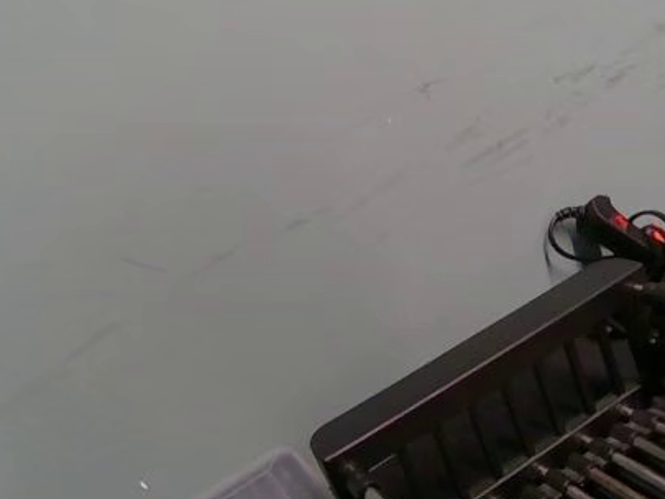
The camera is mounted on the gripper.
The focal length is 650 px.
<question>Camera-to-pixel <509, 43> range, in metres? Just the number.</question>
<answer>0.455</answer>
<question>Distance between pixel <509, 43> and pixel <534, 365> please
Report lengths in metres. Just the number.</question>
<answer>0.223</answer>
<question>closest to cam between pixel <28, 68> and pixel <299, 140>?</question>
<answer>pixel <28, 68></answer>
<question>What is the direct line distance between pixel <508, 125> and pixel <28, 68>, in metres? Just the number.</question>
<answer>0.316</answer>
<question>How much farther from the camera is pixel <508, 125> than pixel <534, 365>, in metres? Just the number.</question>
<answer>0.066</answer>
<question>how much farther is pixel <559, 156> compared to pixel <0, 412>
Report lengths in metres. Just the number.</question>
<answer>0.096</answer>
<question>If you stretched a string from pixel <299, 140> straight to pixel <0, 412>, how long would it be, in metres? Just the number.</question>
<answer>0.248</answer>
